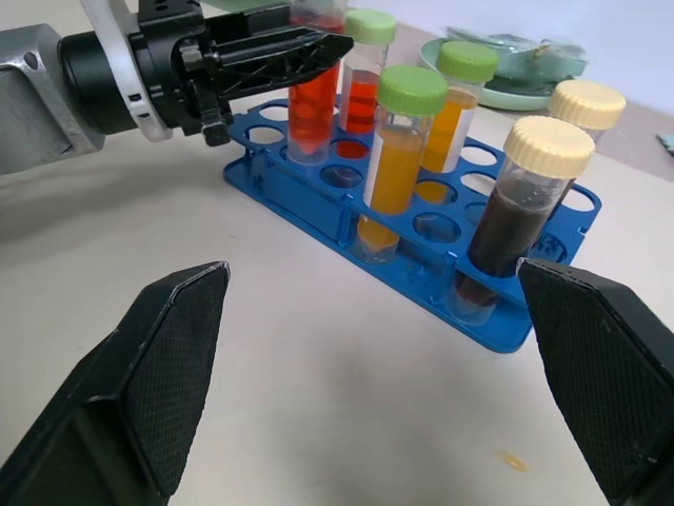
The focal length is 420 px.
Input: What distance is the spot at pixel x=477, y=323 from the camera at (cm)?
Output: The spot at pixel x=477, y=323 sits about 24.5 cm away.
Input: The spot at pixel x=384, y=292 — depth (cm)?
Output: Close to 26.5 cm.
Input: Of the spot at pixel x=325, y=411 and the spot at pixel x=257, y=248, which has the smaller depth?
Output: The spot at pixel x=325, y=411 is closer to the camera.
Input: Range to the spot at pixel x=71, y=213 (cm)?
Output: About 28.4 cm.
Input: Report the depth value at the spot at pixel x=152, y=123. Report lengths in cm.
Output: It's roughly 21.7 cm from the lens.
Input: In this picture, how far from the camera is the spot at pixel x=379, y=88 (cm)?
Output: About 21.0 cm.
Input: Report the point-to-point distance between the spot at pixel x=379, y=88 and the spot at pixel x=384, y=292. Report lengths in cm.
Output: Just about 12.2 cm.
